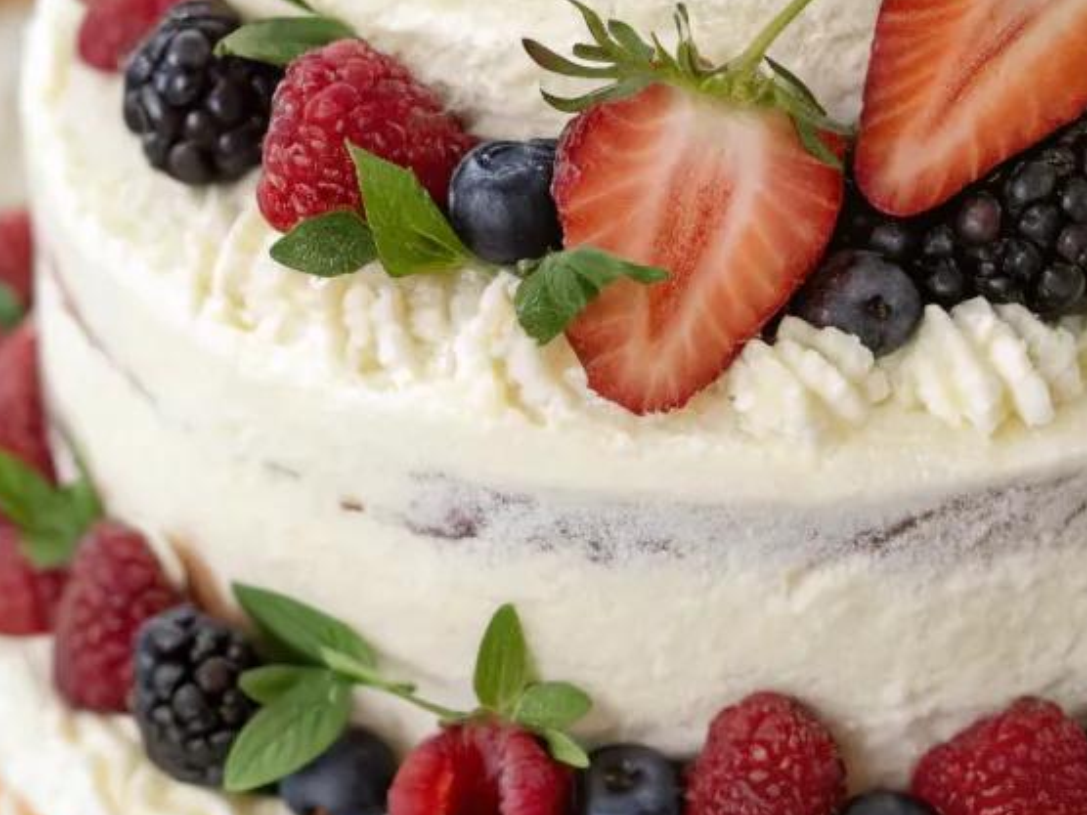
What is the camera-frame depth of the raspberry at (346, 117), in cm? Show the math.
Edge pixels: (263, 139), (472, 139)
Real span parallel to the image plane ≈ 2.7 cm
Span in pixels = 472 - 263 = 209 px
Focal length ≈ 5620 px
Distance from the camera = focal length * real span / span in pixels = 5620 * 2.7 / 209 = 72.6 cm
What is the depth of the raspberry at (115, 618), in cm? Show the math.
Edge pixels: (145, 540), (67, 705)
Real span parallel to the image plane ≈ 2.5 cm
Span in pixels = sqrt((145 - 67)^2 + (705 - 540)^2) = 183 px
Distance from the camera = focal length * real span / span in pixels = 5620 * 2.5 / 183 = 76.8 cm
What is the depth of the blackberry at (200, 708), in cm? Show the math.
Edge pixels: (197, 607), (186, 785)
Real span parallel to the image plane ≈ 2.4 cm
Span in pixels = sqrt((197 - 186)^2 + (785 - 607)^2) = 178 px
Distance from the camera = focal length * real span / span in pixels = 5620 * 2.4 / 178 = 75.8 cm
